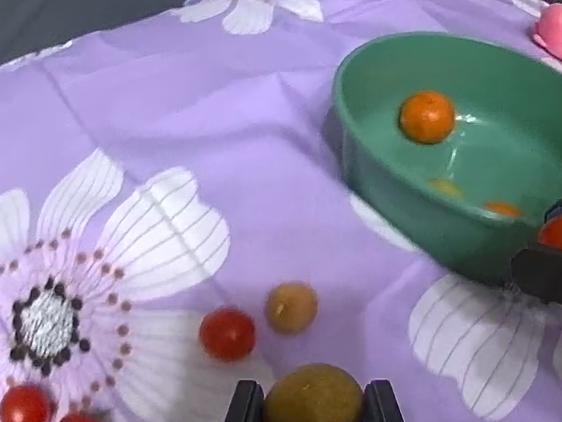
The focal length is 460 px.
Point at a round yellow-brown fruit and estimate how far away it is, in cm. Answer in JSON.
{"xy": [312, 408], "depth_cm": 10.6}
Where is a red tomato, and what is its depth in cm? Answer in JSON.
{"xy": [226, 330], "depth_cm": 21.9}
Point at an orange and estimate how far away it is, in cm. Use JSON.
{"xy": [428, 112], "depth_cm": 32.0}
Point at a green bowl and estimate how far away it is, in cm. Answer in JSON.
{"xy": [531, 139], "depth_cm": 33.4}
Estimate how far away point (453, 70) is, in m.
0.327
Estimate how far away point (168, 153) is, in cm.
29.1
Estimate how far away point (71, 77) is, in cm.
37.3
